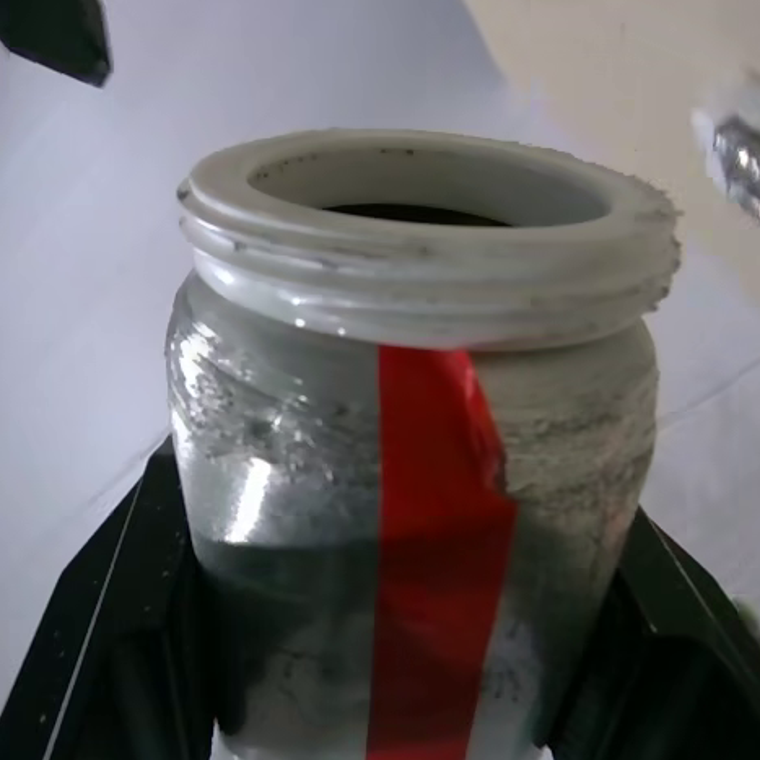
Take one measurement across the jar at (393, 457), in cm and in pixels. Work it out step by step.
Actual size ≈ 4.4 cm
Endpoints: (174, 441), (643, 476)
Apparent size = √((643 − 174)² + (476 − 441)²) = 470 px
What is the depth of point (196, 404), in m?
0.059
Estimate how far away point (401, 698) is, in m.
0.061
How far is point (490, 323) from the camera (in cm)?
5.3
